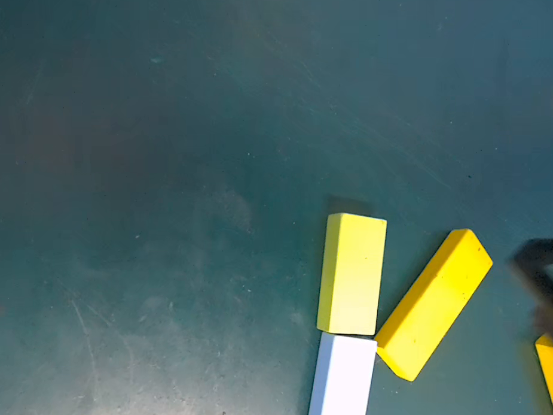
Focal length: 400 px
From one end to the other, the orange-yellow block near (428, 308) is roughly 4 in.
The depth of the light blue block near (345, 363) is 8 in.
